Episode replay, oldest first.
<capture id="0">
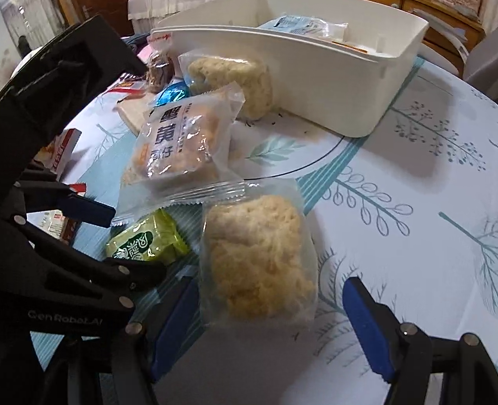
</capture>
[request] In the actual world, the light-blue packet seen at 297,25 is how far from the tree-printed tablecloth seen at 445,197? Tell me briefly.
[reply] The distance is about 32.9 cm.
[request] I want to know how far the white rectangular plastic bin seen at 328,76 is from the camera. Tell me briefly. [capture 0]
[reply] It's 15.2 cm away.
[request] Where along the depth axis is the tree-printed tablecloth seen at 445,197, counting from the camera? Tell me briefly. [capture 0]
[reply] Its depth is about 15.2 cm.
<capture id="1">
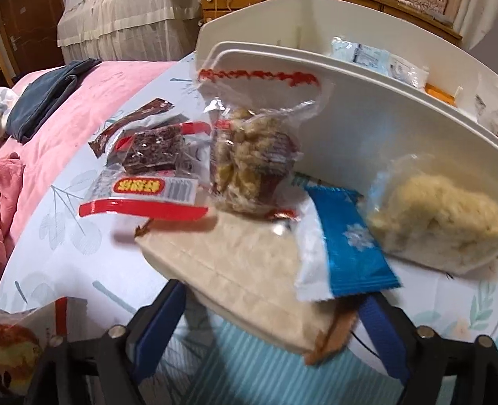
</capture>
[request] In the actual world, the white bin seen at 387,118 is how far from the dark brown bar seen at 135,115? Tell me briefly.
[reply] I'd say 20.1 cm.
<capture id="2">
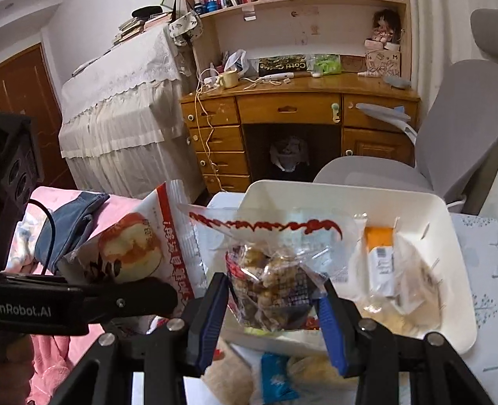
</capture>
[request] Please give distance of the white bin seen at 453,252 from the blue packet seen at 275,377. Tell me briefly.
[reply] roughly 27.0 cm
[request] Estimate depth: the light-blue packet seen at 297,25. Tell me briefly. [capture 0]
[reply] It's roughly 30.0 cm from the lens.
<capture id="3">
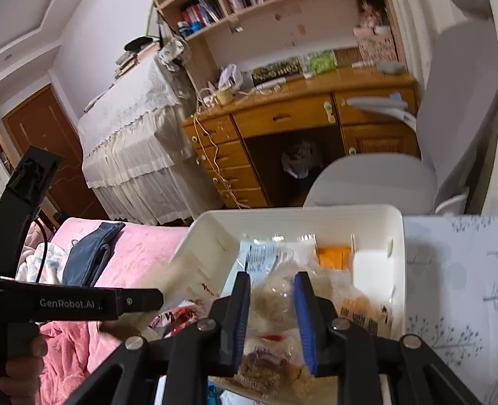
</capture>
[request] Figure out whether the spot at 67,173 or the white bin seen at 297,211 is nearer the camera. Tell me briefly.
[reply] Should be the white bin seen at 297,211.
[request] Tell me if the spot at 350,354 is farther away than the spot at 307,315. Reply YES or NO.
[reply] NO
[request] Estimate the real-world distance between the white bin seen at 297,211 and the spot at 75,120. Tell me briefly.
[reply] Around 363.1 cm, point to point.
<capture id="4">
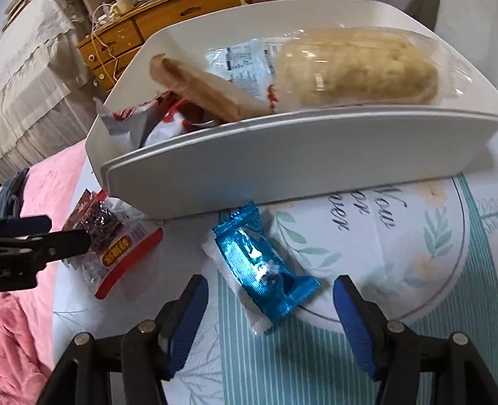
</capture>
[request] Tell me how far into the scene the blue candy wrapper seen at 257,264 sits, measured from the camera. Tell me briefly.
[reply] About 14.4 cm from the camera.
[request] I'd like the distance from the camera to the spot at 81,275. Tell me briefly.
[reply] It's about 19.3 cm away.
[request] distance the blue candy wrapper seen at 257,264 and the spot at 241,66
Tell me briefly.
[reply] Just about 22.2 cm.
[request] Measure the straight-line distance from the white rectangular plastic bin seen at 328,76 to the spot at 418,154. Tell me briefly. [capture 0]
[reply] Just about 11.2 cm.
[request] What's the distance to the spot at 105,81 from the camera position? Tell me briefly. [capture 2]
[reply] The depth is 133.3 cm.
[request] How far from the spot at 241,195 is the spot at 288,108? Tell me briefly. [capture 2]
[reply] Roughly 67.0 cm.
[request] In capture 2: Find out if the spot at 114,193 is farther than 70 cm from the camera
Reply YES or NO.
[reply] YES
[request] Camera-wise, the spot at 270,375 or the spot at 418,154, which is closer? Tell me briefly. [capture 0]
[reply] I'd say the spot at 270,375.
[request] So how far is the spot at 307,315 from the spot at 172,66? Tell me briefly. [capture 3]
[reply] I get 150.5 cm.
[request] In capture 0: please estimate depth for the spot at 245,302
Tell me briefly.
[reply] Depth: 11.6 cm.
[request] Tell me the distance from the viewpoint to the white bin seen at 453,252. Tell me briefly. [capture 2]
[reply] About 22.0 cm.
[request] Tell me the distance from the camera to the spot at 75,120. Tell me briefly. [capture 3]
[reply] I'd say 260.7 cm.
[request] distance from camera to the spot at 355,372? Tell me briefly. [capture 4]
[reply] 11.4 cm, roughly.
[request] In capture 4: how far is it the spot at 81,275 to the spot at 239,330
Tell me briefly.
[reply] Roughly 17.3 cm in a straight line.
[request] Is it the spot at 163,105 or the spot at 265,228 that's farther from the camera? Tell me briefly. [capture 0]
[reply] It's the spot at 163,105.
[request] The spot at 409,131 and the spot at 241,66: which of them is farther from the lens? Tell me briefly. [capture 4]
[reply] Looks like the spot at 241,66.
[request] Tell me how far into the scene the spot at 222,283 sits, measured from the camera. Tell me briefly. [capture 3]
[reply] Around 38.1 cm.
